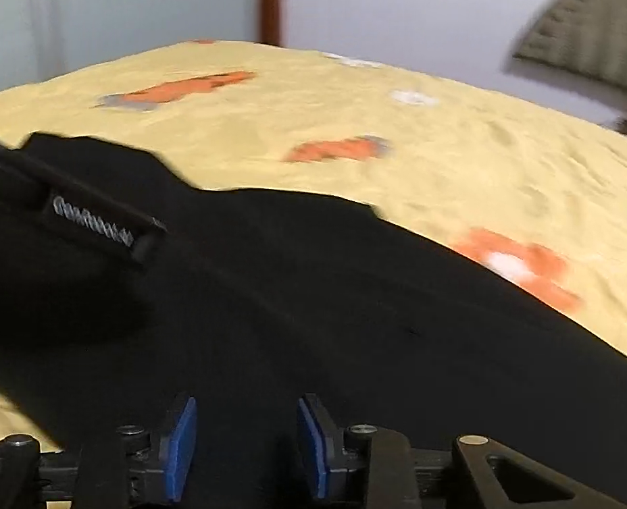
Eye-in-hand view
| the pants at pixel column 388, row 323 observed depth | 23 cm |
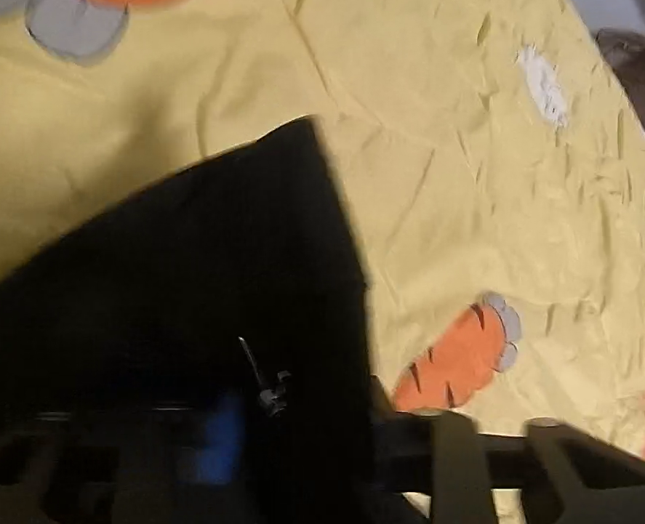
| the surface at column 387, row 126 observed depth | 26 cm |
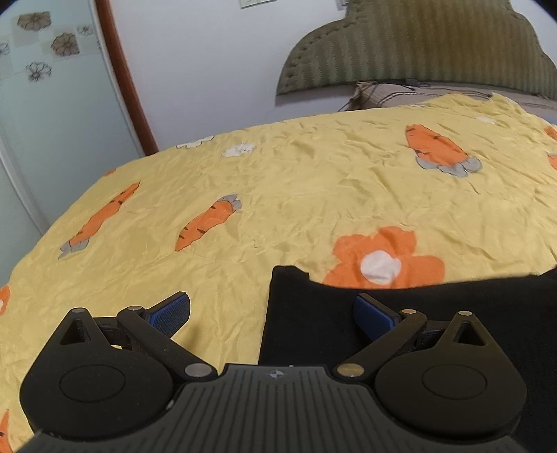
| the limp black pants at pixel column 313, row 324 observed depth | 14 cm |
